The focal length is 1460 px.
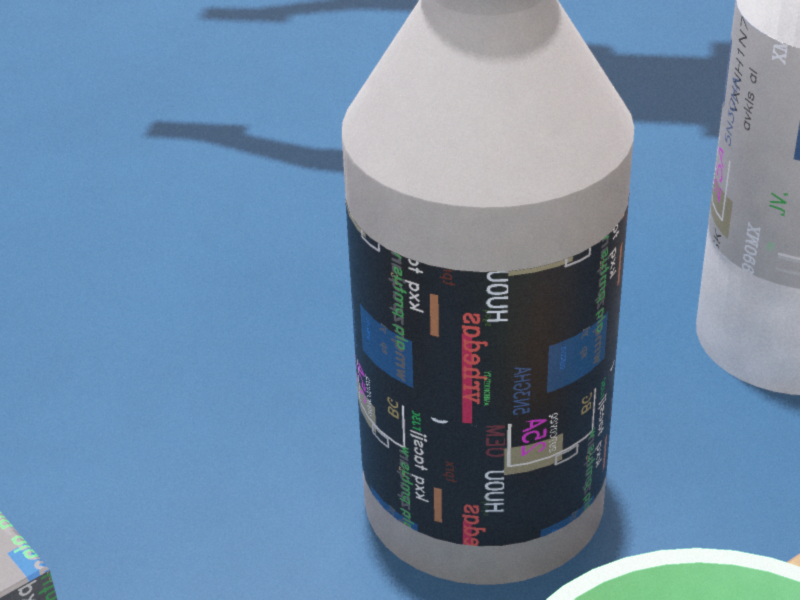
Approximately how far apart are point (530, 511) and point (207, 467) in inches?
4.11

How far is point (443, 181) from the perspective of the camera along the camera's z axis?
31.4 centimetres

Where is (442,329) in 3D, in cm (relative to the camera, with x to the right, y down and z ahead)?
(1.0, 0.7, 33.6)

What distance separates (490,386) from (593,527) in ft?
0.246

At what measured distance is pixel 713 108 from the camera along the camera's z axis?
577mm

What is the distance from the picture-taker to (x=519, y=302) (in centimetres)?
32.9

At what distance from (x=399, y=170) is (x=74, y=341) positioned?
0.192 metres

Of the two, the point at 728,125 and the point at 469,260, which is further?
the point at 728,125

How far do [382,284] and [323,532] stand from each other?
0.095 m

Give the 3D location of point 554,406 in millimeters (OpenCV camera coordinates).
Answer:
(37, 26, 353)

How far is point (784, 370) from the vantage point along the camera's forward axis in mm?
438

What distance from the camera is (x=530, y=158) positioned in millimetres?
312

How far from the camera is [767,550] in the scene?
394 mm

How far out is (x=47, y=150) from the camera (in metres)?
0.566

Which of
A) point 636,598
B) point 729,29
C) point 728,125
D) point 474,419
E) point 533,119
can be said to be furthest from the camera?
point 729,29

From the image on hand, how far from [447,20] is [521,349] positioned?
78 millimetres

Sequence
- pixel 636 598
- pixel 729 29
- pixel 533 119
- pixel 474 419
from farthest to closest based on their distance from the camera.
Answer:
pixel 729 29 > pixel 474 419 > pixel 533 119 > pixel 636 598

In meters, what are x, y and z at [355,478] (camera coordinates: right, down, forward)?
(-0.013, 0.051, 0.420)

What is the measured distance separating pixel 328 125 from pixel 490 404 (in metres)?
0.251

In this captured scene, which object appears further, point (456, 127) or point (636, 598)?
point (456, 127)

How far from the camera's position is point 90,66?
2.031ft

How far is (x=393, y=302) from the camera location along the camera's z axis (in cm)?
33.9

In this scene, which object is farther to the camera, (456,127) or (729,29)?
(729,29)
